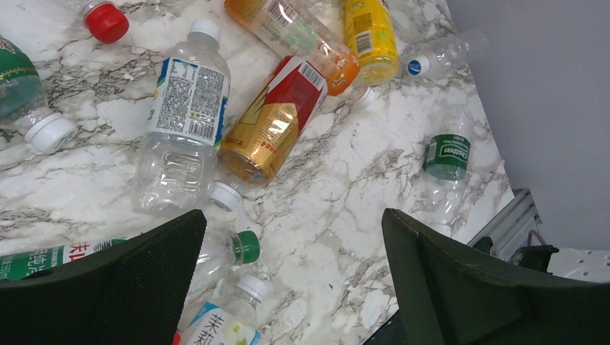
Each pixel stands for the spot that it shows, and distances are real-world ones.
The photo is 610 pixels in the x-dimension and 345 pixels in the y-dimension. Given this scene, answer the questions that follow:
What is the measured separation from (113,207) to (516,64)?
748 mm

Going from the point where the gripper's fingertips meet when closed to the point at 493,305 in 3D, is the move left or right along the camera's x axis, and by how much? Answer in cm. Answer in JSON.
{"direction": "right", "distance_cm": 4.6}

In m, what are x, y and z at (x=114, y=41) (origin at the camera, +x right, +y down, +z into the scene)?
(-0.177, -0.124, 0.283)

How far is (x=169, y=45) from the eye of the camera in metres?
0.333

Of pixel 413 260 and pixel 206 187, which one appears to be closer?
pixel 413 260

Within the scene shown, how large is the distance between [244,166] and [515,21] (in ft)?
2.092

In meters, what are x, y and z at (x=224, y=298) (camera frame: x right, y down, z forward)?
(-0.079, 0.117, 0.296)

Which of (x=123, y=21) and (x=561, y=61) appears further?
(x=561, y=61)

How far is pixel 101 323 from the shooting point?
7.3 cm

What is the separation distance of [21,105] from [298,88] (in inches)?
9.22

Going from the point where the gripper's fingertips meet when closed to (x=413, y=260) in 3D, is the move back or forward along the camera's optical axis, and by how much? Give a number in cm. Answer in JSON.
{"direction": "back", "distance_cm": 4.0}

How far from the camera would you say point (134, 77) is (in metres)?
0.310

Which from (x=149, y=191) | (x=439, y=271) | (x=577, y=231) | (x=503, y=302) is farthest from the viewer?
(x=577, y=231)

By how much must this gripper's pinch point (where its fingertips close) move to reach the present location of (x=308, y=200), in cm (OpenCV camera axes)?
(0.8, 1.3, 24.9)

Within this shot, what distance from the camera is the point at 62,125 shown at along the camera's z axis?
0.774ft

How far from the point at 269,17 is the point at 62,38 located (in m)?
0.199

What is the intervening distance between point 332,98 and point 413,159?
0.593 feet

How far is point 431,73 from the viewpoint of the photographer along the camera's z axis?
1.803ft

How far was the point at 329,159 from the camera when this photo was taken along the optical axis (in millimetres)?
426

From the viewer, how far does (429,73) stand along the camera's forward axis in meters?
0.539

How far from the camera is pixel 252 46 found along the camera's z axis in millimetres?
387

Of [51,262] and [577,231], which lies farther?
[577,231]

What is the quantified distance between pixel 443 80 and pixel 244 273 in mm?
516

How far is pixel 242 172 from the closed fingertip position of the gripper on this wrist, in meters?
0.174

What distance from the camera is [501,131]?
704 mm

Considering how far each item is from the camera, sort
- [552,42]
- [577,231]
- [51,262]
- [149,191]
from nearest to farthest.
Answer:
[51,262]
[149,191]
[552,42]
[577,231]

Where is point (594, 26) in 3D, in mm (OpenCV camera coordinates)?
(494, -258, 534)
